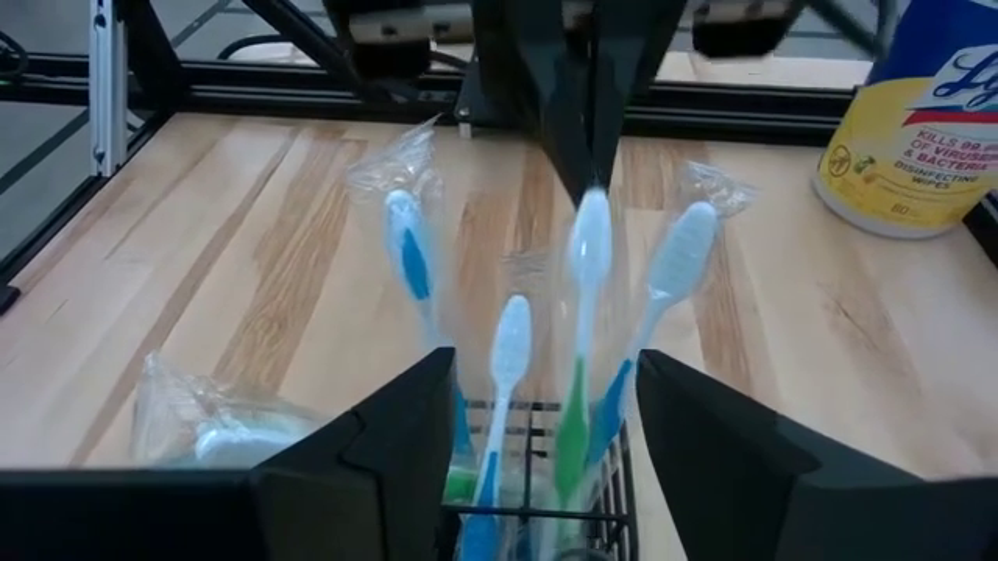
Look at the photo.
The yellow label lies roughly 380 mm from the fingertips.
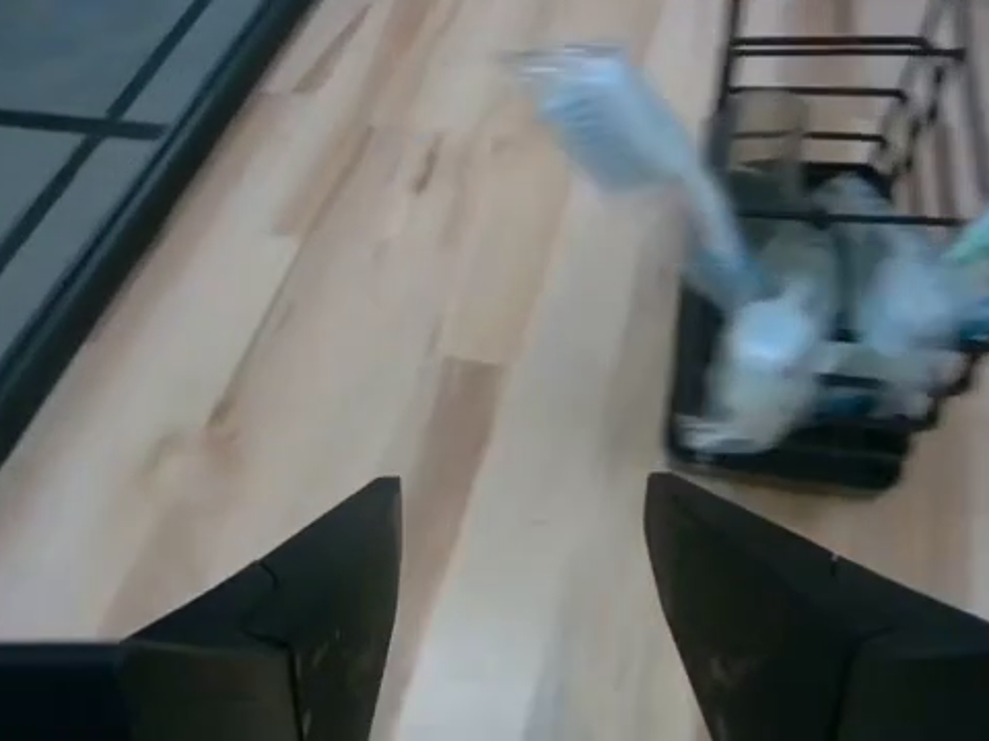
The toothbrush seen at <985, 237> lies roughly 129 mm from the fingertips.
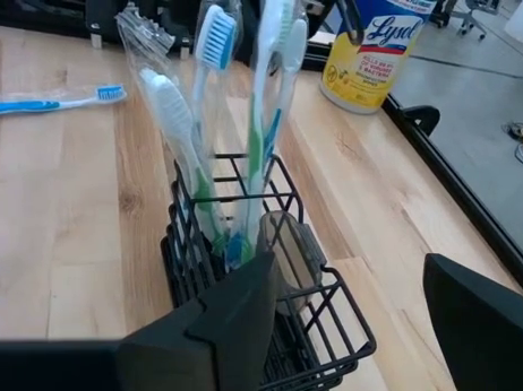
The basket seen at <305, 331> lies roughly 166 mm from the fingertips.
